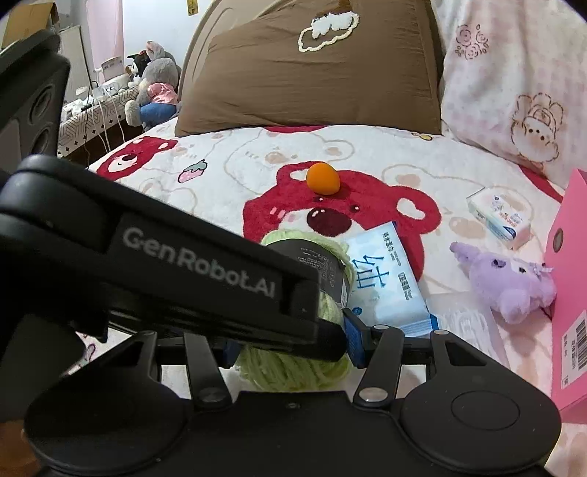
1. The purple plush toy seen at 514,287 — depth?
15cm from the camera.
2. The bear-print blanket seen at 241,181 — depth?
39cm from the camera.
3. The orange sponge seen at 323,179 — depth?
31cm from the camera.
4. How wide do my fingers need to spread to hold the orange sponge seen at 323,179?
Approximately 4cm.
